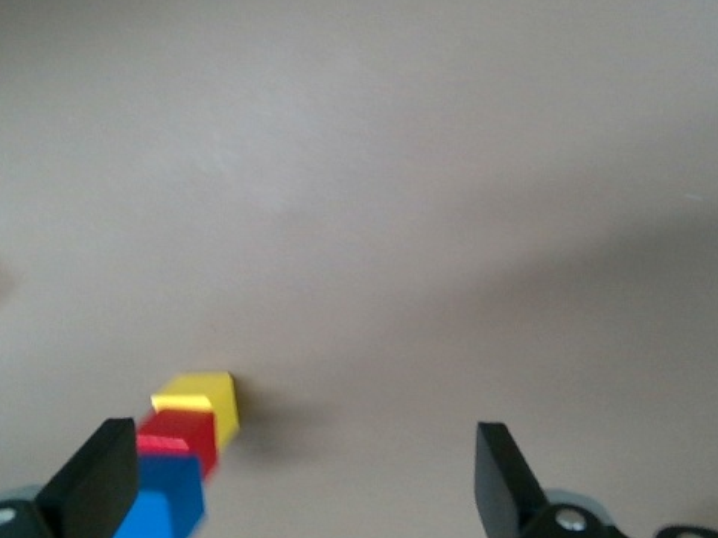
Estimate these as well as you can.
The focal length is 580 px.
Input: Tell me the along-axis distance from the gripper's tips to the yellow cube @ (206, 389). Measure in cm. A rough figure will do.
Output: 29 cm.
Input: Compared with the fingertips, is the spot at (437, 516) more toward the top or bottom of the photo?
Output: Bottom.
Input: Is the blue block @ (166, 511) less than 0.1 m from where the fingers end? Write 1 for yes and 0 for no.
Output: 0
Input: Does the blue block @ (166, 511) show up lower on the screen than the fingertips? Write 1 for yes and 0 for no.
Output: 1.
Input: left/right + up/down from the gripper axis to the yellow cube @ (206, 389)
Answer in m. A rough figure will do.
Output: Left: 0.10 m, down: 0.11 m.
